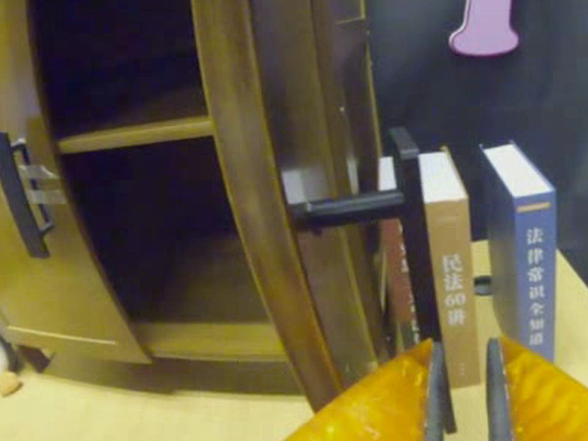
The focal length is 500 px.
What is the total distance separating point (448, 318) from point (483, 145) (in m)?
0.540

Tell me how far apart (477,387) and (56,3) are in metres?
0.758

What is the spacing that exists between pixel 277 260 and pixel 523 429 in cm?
6.4

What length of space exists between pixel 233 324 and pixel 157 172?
0.325 metres

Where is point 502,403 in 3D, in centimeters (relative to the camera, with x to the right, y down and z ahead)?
(4.4, 5.0, 9.9)

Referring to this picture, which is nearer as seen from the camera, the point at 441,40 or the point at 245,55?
the point at 245,55

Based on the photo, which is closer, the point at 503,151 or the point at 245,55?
the point at 245,55

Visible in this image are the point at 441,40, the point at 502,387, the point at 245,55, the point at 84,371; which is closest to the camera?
the point at 245,55

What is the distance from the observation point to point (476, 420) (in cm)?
38.7

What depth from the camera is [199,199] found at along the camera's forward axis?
2.347 ft

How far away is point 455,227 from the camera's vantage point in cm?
32.6

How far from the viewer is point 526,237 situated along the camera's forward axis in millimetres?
316

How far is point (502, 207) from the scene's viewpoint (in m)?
0.348

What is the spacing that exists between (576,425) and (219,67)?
105 millimetres

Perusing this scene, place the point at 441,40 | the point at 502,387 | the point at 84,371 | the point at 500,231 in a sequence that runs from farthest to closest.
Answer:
the point at 441,40 → the point at 84,371 → the point at 500,231 → the point at 502,387

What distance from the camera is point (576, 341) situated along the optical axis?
43.1 centimetres

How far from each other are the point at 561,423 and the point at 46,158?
1.133 ft

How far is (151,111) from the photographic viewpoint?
0.396 meters

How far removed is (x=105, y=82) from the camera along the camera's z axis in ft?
2.095

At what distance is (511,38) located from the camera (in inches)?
27.80

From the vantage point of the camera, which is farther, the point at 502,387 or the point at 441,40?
the point at 441,40

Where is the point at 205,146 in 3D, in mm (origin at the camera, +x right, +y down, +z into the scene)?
(-126, -110, 673)

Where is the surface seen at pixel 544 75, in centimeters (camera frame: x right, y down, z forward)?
(42.5, -28.4, 72.8)
